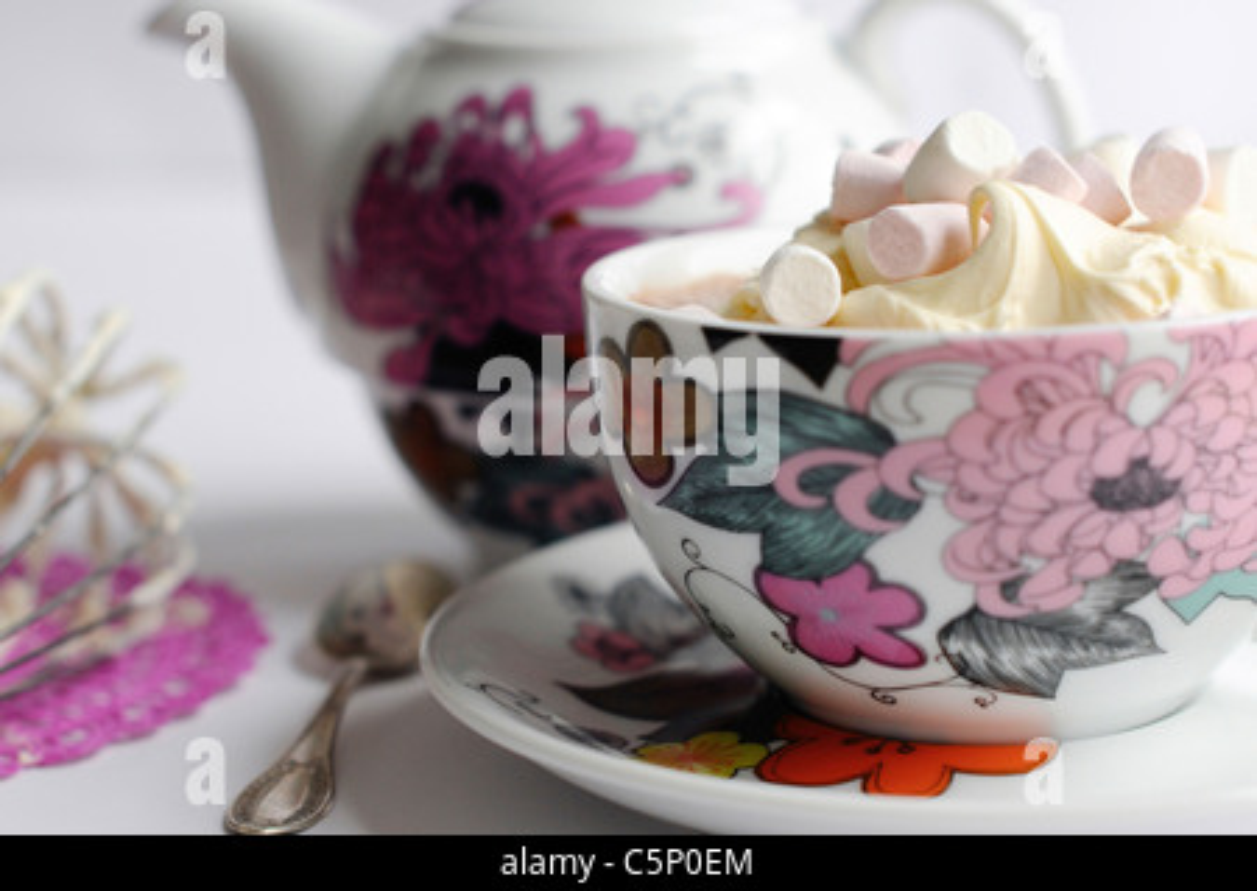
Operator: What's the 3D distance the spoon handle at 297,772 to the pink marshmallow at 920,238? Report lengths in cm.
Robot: approx. 12.1 centimetres
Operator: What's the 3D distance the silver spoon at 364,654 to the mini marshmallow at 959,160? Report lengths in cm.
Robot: approx. 14.5 centimetres
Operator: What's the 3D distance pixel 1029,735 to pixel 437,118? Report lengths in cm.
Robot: approx. 16.9 centimetres
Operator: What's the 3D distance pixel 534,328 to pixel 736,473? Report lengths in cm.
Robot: approx. 11.1 centimetres
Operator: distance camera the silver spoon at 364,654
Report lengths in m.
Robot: approx. 0.459 metres
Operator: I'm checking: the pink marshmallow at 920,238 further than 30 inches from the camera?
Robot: no
